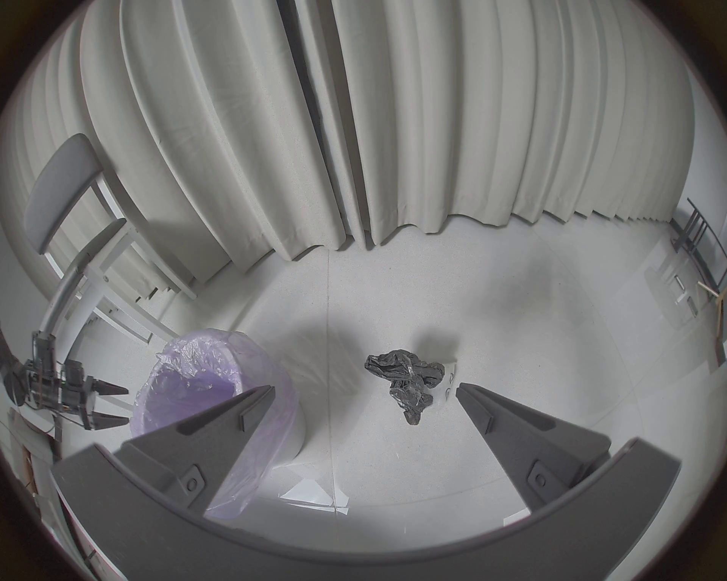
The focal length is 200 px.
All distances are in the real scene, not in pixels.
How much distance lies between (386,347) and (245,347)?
30.3cm

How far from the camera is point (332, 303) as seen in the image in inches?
21.46

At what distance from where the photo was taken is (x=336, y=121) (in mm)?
339

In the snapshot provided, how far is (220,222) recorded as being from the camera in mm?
530

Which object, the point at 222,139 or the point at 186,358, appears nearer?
the point at 186,358

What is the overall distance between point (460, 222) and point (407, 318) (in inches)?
18.23

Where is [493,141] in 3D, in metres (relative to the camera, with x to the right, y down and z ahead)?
(0.372, -0.427, 0.408)

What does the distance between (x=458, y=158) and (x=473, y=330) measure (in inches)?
19.37

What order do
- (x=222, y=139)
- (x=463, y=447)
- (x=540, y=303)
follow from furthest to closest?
(x=540, y=303), (x=222, y=139), (x=463, y=447)

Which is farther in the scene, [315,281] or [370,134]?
[315,281]

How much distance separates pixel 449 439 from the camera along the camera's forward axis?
0.297 meters

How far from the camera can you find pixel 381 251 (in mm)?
643

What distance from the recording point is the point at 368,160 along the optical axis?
0.429 meters

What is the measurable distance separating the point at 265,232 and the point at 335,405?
62.2 centimetres

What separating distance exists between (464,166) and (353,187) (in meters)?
0.355

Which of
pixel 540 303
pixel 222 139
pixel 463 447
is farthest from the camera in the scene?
pixel 540 303

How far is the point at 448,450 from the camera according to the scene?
285mm

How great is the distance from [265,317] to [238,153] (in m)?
0.458

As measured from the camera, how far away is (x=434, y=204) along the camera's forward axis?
547 millimetres

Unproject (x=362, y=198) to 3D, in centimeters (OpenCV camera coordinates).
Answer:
(-0.2, -25.5, 51.3)

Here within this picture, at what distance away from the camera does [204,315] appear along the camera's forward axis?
599 millimetres

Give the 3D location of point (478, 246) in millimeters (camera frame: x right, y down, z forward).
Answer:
(383, -150, 589)

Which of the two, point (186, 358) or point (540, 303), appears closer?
point (186, 358)
